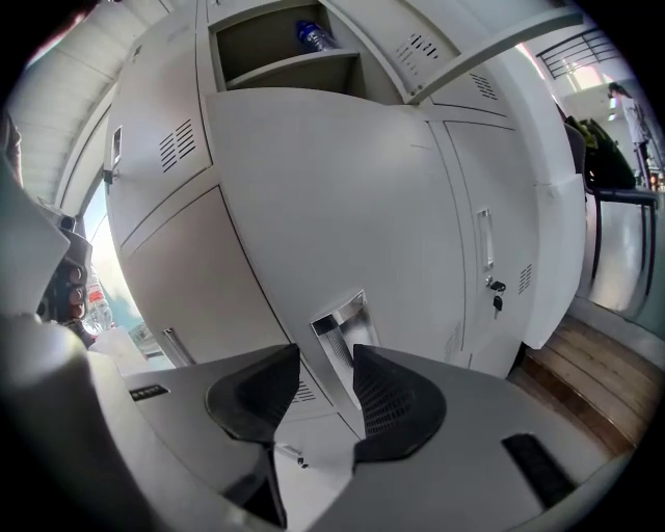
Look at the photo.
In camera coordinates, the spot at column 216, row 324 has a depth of 0.199 metres.
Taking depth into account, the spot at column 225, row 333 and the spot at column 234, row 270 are 0.104 metres apart.
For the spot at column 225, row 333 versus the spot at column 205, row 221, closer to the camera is the spot at column 205, row 221.
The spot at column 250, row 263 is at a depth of 0.184 metres.
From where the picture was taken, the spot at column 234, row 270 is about 0.184 metres away.
